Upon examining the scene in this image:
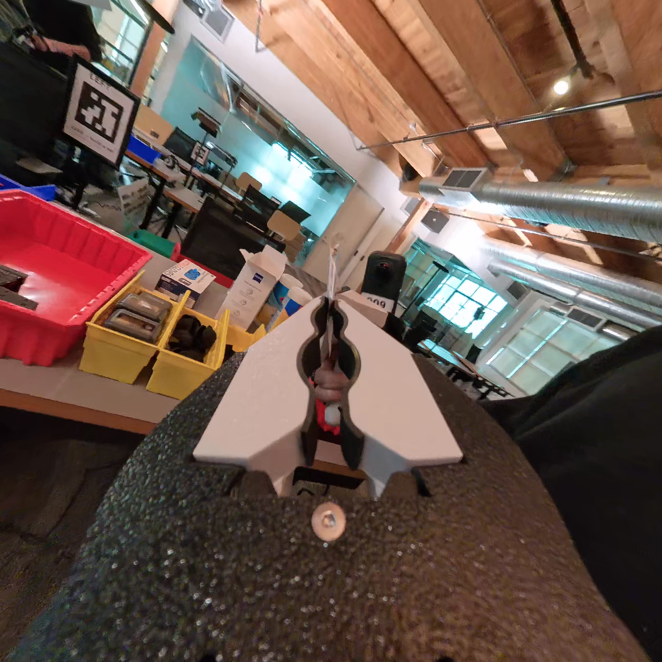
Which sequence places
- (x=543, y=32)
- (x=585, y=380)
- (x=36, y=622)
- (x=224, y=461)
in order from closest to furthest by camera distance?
(x=224, y=461) → (x=585, y=380) → (x=36, y=622) → (x=543, y=32)

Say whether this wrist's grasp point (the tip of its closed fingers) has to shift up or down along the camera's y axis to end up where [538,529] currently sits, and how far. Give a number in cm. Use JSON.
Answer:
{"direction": "down", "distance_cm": 5.2}

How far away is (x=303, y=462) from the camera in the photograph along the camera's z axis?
75 mm

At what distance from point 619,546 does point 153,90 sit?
6820 millimetres

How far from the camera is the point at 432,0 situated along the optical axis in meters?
2.304

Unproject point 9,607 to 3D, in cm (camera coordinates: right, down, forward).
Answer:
(-80.8, 69.4, 69.8)

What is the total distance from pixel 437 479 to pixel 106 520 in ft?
0.219

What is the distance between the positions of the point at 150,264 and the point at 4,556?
896mm

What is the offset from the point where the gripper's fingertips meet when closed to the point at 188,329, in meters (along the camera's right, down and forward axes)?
(-0.325, 0.011, 0.480)

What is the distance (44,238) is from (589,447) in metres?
1.044

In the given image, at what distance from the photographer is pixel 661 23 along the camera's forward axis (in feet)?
5.455

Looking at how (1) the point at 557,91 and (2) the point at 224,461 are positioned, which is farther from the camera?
(1) the point at 557,91

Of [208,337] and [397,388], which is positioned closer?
[397,388]

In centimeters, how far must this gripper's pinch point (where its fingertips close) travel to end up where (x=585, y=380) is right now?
30.4

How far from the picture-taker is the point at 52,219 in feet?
2.125

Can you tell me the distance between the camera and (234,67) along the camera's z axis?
4.548 m

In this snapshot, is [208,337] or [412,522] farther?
[208,337]

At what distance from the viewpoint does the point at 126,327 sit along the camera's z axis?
458 millimetres

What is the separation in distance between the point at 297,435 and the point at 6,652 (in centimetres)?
118.8

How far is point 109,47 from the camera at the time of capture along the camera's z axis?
3.609 m

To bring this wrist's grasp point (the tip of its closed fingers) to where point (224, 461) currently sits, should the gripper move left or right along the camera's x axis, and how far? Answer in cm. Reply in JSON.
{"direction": "left", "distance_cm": 2.5}

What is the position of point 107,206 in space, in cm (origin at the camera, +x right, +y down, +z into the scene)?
(-249.9, -138.7, 310.0)

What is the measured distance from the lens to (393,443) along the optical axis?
0.068 m

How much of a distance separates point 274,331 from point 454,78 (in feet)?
15.333

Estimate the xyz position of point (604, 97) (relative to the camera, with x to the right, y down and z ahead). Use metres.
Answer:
(2.381, -2.036, 2.417)

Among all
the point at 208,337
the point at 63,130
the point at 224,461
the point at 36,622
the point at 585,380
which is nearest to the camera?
the point at 224,461

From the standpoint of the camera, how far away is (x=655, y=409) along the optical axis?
0.219m
